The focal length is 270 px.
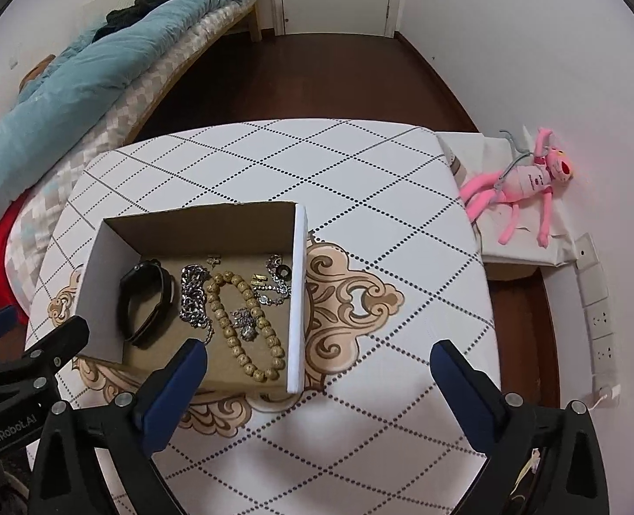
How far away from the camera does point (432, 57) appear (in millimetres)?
1133

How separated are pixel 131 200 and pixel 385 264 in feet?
1.002

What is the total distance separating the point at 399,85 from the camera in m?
1.166

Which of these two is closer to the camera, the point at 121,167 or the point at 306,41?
the point at 121,167

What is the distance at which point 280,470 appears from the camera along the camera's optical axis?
15.8cm

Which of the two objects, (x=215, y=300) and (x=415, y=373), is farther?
(x=215, y=300)

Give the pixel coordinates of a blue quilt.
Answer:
[79,68]

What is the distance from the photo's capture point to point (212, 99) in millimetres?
1116

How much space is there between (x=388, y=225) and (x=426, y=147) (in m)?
0.140

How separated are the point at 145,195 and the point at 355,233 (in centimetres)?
25.5

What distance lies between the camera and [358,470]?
0.517 feet

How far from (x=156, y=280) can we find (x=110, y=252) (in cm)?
5.3

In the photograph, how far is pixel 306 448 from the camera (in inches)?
6.58

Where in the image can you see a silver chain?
(193, 293)

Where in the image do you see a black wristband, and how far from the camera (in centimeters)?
(145, 302), 21.6 centimeters

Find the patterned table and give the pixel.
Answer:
[302, 164]

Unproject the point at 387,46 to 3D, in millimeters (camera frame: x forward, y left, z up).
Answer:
(1460, -505, 1531)

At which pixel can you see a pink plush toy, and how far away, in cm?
(524, 182), 52.4 cm

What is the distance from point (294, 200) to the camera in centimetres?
26.5

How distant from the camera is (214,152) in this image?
30.1 cm

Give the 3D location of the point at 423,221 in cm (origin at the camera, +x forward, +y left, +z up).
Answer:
(25.3, -10.7, 3.6)

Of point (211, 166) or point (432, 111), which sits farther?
point (432, 111)

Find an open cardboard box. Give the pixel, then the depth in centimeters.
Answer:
(299, 299), 14.7 centimeters
